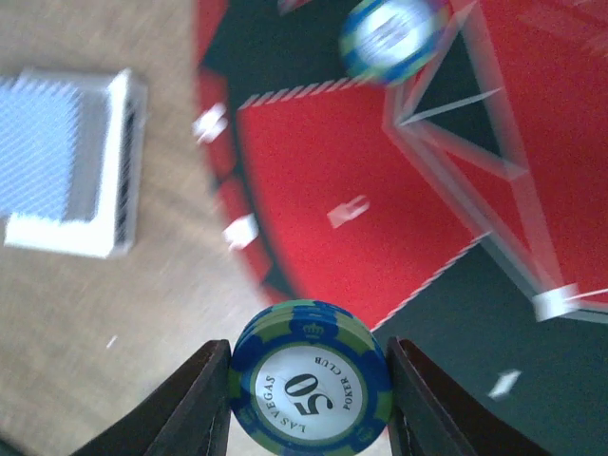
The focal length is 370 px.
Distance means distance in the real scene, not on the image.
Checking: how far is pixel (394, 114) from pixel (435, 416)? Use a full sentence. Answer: The segment joining pixel (394, 114) and pixel (435, 416) has a length of 14.8 centimetres.
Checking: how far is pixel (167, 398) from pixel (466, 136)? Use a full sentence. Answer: The segment joining pixel (167, 398) and pixel (466, 136) has a length of 16.7 centimetres.
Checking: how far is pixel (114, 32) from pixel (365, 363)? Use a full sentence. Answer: The segment joining pixel (114, 32) and pixel (365, 363) has a length of 22.1 centimetres.
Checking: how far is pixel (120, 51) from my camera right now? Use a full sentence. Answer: In this image, the depth of pixel (120, 51) is roughly 20.6 centimetres.
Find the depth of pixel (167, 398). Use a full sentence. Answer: In this image, the depth of pixel (167, 398) is roughly 6.2 centimetres.
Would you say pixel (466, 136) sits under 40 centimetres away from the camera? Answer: Yes.
